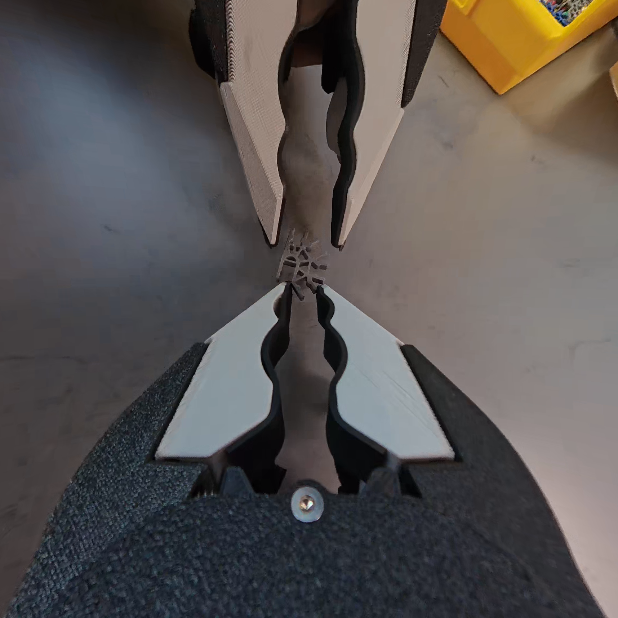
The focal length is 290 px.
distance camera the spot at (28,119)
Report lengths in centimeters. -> I'd say 15.1 cm.
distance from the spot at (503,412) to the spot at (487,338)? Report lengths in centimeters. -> 4.4 cm
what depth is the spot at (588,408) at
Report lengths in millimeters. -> Roughly 184 mm from the viewpoint.
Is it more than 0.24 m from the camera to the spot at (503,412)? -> nope
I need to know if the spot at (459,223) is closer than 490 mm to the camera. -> yep
